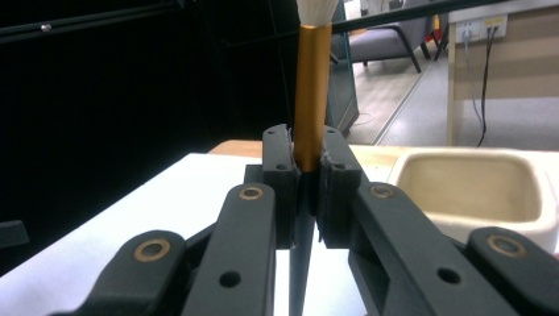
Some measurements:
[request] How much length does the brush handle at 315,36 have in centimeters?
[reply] 4.3
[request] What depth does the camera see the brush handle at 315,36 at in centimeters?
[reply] 7.9
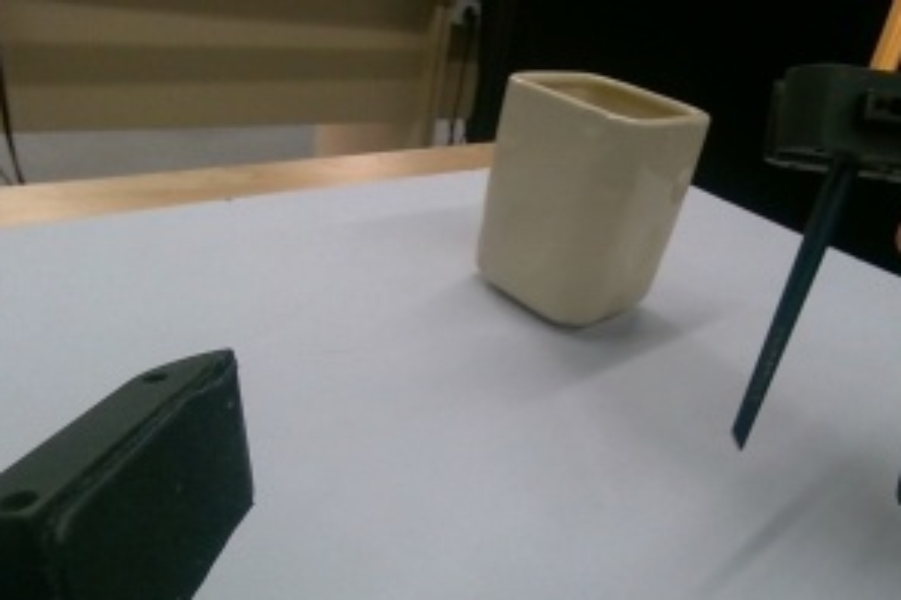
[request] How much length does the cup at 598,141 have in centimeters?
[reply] 13.5
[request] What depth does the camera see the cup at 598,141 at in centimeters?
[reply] 28.6
